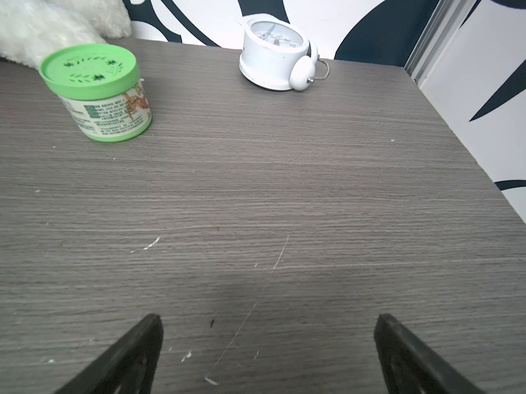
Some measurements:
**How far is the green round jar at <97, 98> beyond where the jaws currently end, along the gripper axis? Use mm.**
Around 123 millimeters.

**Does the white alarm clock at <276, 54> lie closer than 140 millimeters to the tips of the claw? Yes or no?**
No.

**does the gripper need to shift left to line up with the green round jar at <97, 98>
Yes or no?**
Yes.

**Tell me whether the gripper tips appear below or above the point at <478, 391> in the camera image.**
Above.

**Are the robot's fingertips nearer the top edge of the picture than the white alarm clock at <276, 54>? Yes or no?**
No.

